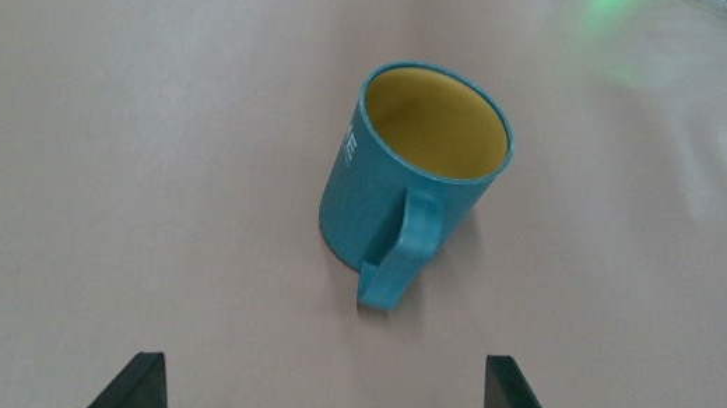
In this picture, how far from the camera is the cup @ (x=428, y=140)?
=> Maybe 31.2 cm.
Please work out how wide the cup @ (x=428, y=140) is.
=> Maybe 6.9 cm.
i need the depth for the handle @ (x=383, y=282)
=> Looks like 25.9 cm.
